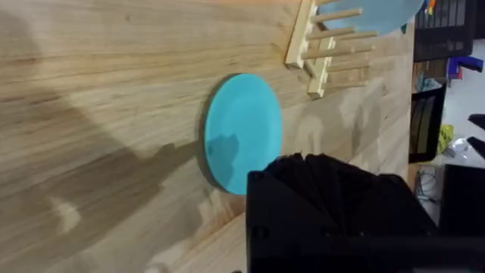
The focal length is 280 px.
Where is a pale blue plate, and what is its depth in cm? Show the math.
Pixel: (243, 133)
Endpoints: (242, 74), (242, 193)
Size in pixels = 193 - 74 = 119 px
True size ≈ 11.2 cm
Distance = focal length · true size / size in pixels = 280 · 11.2 / 119 = 26.4 cm
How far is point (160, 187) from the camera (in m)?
0.202
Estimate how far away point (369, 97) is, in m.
0.576
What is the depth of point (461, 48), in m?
1.629
